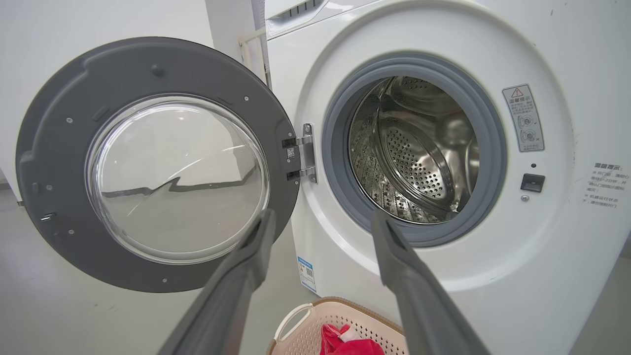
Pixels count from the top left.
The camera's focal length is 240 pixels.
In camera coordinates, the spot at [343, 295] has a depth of 0.602 m.
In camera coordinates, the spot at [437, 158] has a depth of 0.678 m.
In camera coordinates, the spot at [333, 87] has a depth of 0.455 m.
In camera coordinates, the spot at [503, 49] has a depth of 0.265 m.
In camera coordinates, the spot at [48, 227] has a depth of 0.337 m.
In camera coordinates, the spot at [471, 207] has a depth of 0.345 m.
